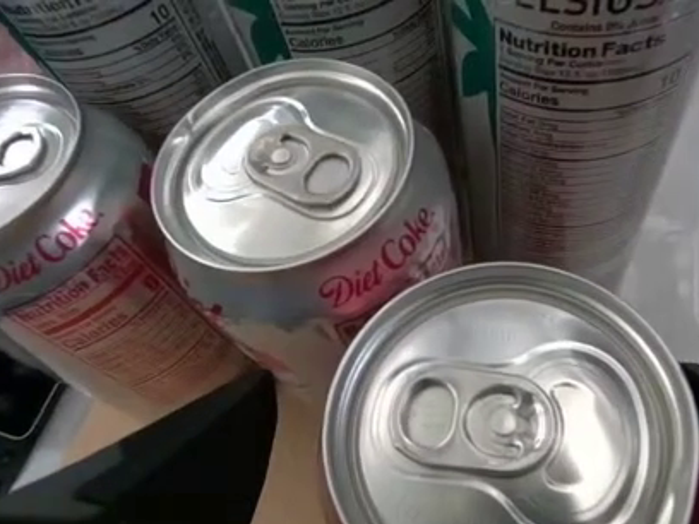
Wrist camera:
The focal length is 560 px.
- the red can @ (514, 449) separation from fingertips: 1.0 inches
